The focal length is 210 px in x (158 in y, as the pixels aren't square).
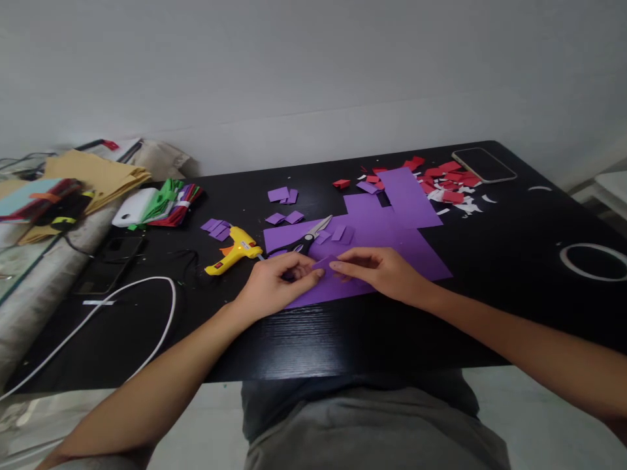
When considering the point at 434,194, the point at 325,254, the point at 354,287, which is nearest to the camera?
the point at 354,287

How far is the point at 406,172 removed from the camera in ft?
1.591

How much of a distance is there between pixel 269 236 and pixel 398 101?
0.855m

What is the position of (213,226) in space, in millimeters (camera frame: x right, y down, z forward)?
(-215, -25, 447)

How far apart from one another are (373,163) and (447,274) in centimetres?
38.8

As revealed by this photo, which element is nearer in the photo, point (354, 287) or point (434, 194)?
point (354, 287)

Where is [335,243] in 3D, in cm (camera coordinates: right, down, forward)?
(4.3, 2.2, 39.8)

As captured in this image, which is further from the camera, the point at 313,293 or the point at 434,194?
the point at 434,194

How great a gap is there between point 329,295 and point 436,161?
491 millimetres

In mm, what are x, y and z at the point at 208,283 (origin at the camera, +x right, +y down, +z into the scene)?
(-196, 118, 386)

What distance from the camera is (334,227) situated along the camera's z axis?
418 mm

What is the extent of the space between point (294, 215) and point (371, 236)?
171 millimetres

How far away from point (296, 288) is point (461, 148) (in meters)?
0.604

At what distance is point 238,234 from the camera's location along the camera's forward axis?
41.9 centimetres

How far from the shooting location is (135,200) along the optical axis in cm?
52.2

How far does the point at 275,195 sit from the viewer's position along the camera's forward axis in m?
0.490

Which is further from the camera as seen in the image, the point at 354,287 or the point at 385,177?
the point at 385,177

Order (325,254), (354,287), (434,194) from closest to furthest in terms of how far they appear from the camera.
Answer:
(354,287) → (325,254) → (434,194)

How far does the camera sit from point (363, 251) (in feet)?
0.953

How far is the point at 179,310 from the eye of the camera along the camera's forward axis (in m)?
0.370

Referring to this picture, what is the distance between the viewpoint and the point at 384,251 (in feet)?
0.931

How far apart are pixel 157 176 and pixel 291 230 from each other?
0.527m

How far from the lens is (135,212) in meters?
0.495
